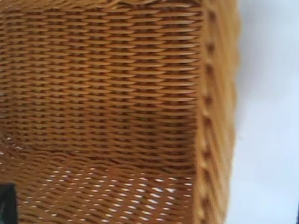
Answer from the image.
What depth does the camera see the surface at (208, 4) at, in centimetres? 16.1 cm
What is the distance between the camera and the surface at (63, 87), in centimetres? 32.0 cm
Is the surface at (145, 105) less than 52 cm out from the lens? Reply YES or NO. YES
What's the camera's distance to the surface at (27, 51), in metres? 0.334 m
